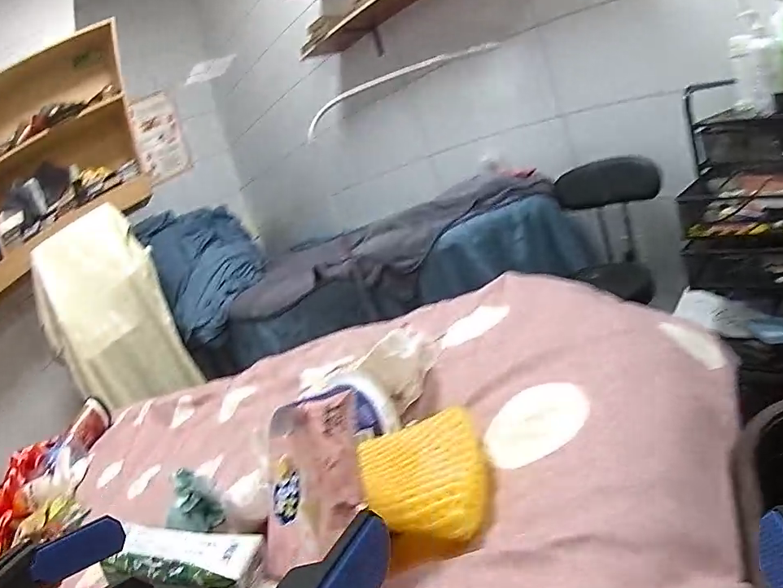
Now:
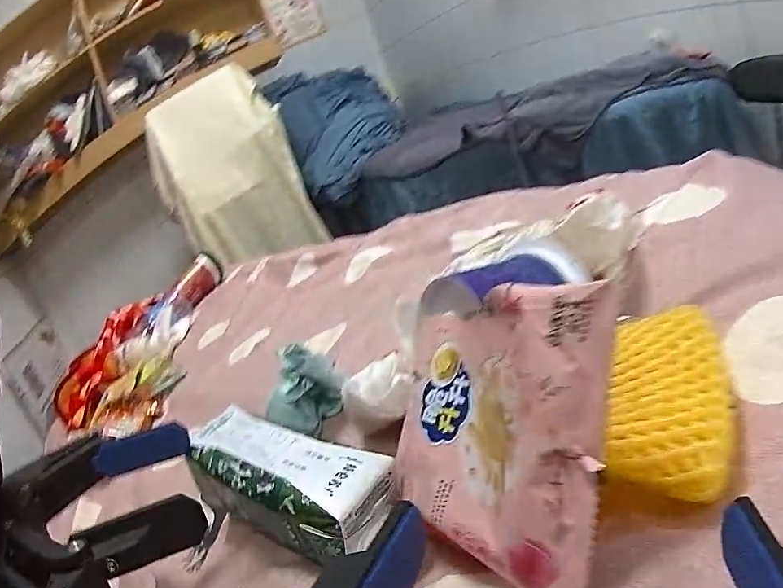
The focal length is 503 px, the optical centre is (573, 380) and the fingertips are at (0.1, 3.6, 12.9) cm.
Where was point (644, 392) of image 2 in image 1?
[416, 471]
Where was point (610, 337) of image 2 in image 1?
[395, 439]
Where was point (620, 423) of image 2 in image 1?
[399, 493]
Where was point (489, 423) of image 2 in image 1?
[313, 502]
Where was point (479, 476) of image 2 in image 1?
[311, 538]
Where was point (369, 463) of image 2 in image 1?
[247, 541]
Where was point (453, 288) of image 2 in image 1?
[287, 415]
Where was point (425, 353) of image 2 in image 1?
[273, 464]
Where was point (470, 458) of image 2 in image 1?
[305, 527]
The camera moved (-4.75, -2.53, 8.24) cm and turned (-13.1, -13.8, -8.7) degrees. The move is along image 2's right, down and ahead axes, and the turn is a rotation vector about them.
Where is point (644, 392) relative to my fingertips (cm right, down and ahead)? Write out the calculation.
Match in image 1: (416, 471)
Lens distortion: too large to triangulate
Depth by eye ≈ 19.4 cm
Right of the camera = (x − centre x) × depth / focal length = (644 − 573) × 19.4 / 503 = 2.7 cm
Down from the camera = (y − centre y) × depth / focal length = (392 − 380) × 19.4 / 503 = 0.5 cm
Offset = (right, down, depth) − fingertips = (2.7, 0.5, 19.4) − (0.1, 3.6, 12.9) = (2.6, -3.1, 6.5) cm
Would closing now pinch that exact spot? no
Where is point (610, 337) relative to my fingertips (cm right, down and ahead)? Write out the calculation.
Match in image 1: (395, 439)
Lens distortion: too large to triangulate
Depth by eye ≈ 15.4 cm
Right of the camera = (x − centre x) × depth / focal length = (610 − 573) × 15.4 / 503 = 1.1 cm
Down from the camera = (y − centre y) × depth / focal length = (337 − 380) × 15.4 / 503 = -1.3 cm
Offset = (right, down, depth) − fingertips = (1.1, -1.3, 15.4) − (0.1, 3.6, 12.9) = (1.0, -4.9, 2.5) cm
Would closing now pinch that exact spot? no
